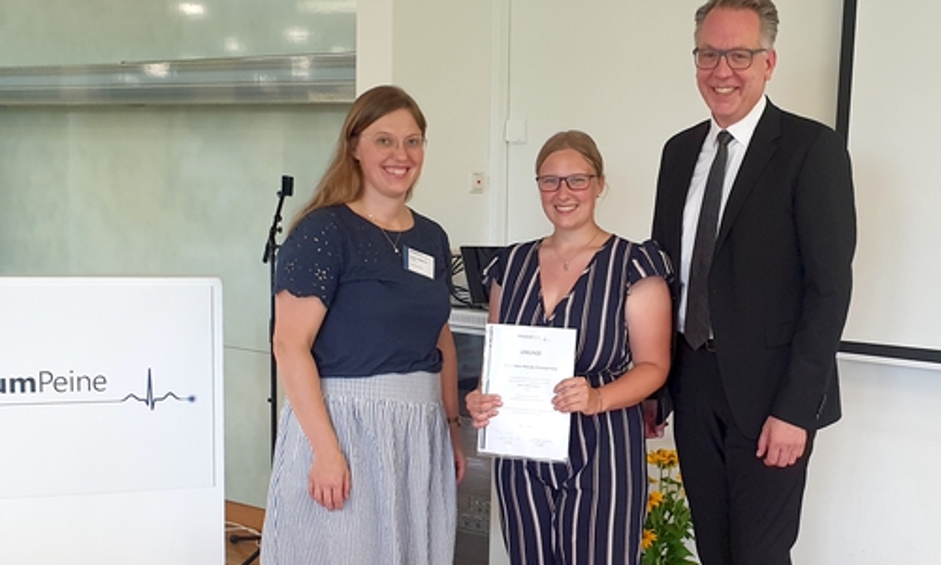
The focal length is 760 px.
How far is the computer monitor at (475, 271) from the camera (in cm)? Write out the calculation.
Edges: (481, 245), (481, 306)
Real size ≈ 21.2 cm
Apparent size = 306 − 245 = 61 px
Distance from the camera = focal length × real size ÷ apparent size = 760 × 21.2 ÷ 61 = 264.1 cm
